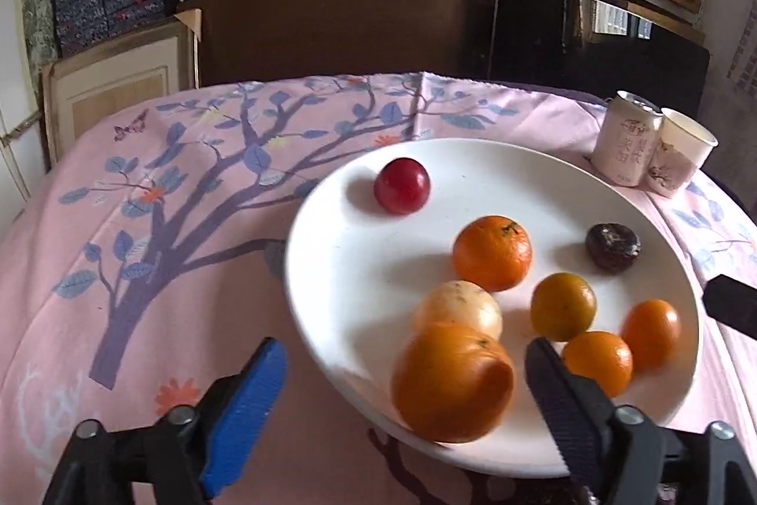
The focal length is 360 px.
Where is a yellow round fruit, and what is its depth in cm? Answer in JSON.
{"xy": [563, 303], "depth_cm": 16.5}
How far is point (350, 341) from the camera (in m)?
0.171
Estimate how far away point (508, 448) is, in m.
0.122
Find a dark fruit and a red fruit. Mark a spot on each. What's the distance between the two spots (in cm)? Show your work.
Dark fruit: at (613, 245), depth ≈ 21.4 cm
Red fruit: at (401, 186), depth ≈ 23.1 cm
Gap in the image plane ≈ 14.7 cm
Depth gap = 23.1 − 21.4 = 1.7 cm
Distance = √(gap in the image plane² + depth gap²) = √(14.7² + 1.7²) = 14.8 cm
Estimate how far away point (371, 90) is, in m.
0.417
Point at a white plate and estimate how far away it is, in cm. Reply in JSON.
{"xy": [358, 266], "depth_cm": 21.2}
